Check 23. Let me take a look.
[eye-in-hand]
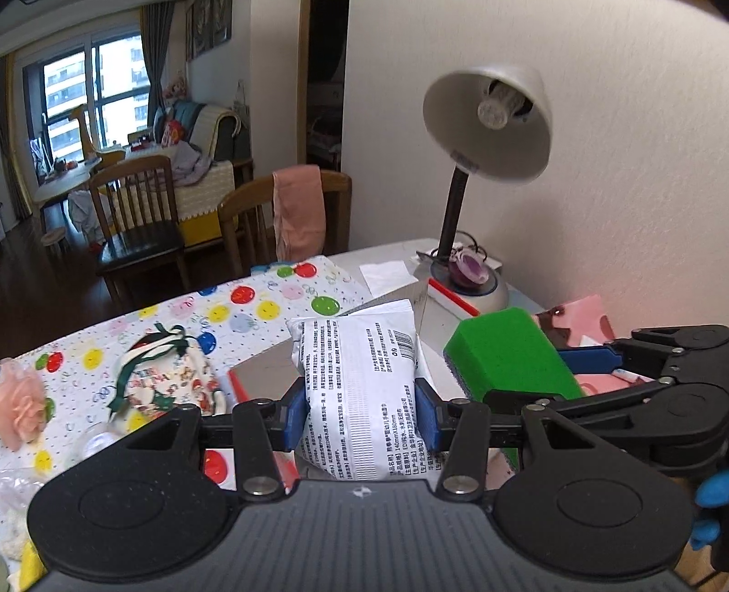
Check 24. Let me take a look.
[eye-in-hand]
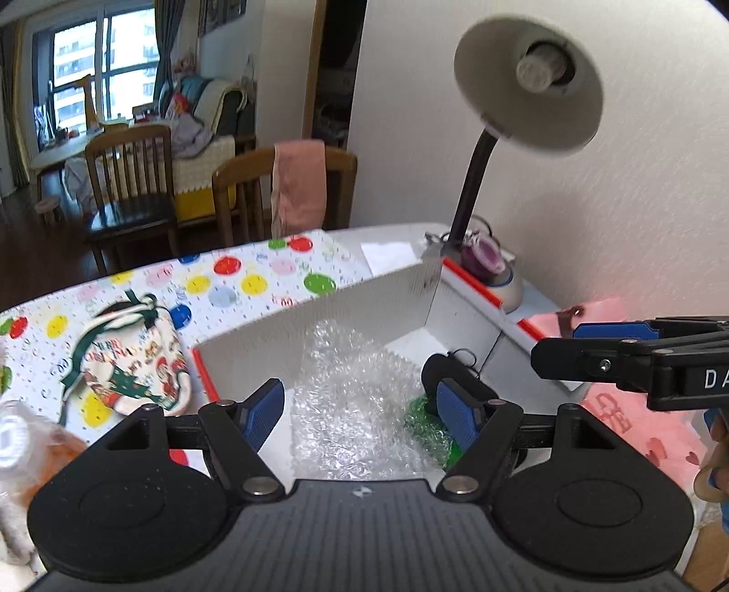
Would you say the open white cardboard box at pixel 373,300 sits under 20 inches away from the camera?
Yes.

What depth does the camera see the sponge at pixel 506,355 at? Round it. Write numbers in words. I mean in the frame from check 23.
Seven inches.

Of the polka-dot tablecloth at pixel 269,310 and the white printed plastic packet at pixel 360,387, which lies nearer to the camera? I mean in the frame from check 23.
The white printed plastic packet.

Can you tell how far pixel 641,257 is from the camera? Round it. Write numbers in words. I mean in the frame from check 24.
Sixteen inches.

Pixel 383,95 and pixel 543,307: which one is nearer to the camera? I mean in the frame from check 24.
Pixel 543,307.

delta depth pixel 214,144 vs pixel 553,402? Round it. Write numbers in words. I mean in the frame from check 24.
Forty-eight inches.

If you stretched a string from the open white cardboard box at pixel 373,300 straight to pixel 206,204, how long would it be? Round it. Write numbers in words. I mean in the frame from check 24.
Sixty-six inches.

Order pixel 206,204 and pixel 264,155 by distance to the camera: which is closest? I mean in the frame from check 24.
Pixel 264,155.

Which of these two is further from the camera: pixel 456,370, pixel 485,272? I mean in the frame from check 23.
Pixel 485,272.

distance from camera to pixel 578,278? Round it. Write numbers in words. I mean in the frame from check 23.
Twenty-two inches.

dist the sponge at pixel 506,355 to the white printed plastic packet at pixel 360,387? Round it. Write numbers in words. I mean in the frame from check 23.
Four inches.

